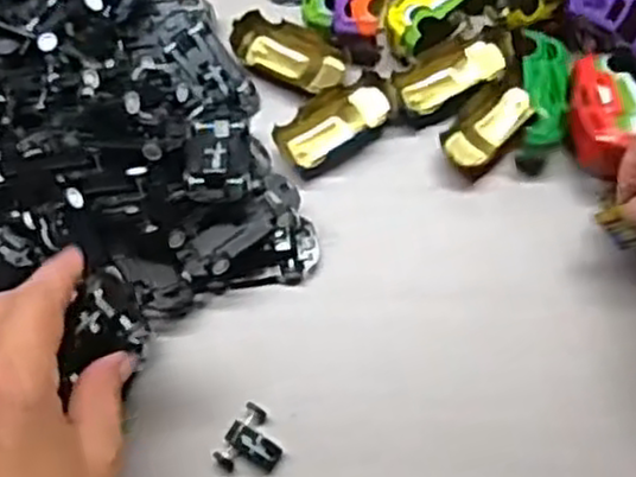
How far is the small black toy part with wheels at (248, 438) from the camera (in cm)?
39.2
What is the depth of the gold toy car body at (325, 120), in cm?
43.2
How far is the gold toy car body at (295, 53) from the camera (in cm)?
43.9
